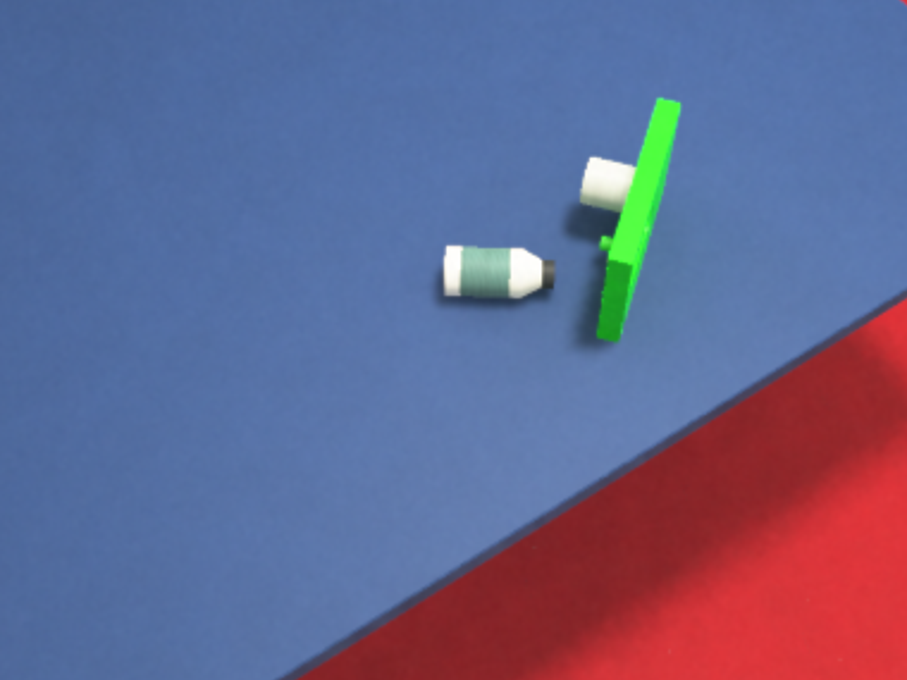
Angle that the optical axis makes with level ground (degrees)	58
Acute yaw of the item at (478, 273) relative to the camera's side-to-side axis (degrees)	3
